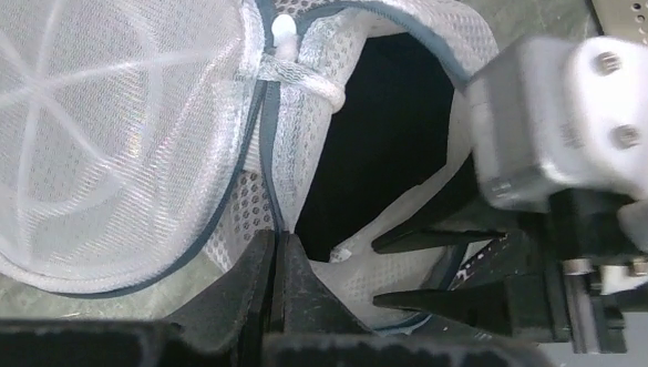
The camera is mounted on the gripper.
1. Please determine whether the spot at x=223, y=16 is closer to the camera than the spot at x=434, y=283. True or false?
True
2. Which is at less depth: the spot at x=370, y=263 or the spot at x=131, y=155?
The spot at x=131, y=155
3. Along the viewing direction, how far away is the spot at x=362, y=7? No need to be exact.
About 160 mm
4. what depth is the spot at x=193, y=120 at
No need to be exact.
About 147 mm
